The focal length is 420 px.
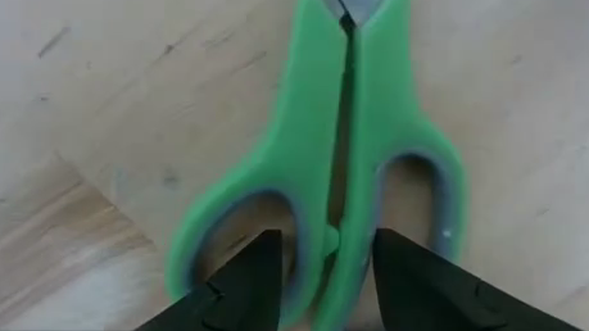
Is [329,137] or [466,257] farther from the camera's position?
[466,257]

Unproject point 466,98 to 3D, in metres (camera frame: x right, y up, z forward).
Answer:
(0.042, 0.016, 0.101)

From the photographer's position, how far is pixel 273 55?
0.308ft

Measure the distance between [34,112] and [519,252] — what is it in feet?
0.423

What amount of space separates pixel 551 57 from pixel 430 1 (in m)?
0.034

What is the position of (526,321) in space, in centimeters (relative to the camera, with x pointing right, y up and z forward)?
(3.4, -2.3, 6.0)

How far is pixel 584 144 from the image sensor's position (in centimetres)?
10.8

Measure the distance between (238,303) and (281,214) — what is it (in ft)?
0.132

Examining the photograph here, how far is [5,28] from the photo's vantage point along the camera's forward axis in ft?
0.286

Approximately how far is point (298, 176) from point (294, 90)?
0.063 feet

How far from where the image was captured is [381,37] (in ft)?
0.288

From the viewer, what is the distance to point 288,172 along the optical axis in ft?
0.306

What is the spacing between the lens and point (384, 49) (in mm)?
89

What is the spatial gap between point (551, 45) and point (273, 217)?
79 millimetres

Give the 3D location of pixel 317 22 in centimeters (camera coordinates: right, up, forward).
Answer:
(0.5, 2.9, 8.6)

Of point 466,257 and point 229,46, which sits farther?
point 466,257

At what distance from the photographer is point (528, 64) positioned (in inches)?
3.95

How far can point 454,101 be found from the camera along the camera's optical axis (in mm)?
101

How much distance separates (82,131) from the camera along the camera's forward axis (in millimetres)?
95

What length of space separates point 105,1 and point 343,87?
5.4 cm

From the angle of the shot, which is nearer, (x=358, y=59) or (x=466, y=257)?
(x=358, y=59)
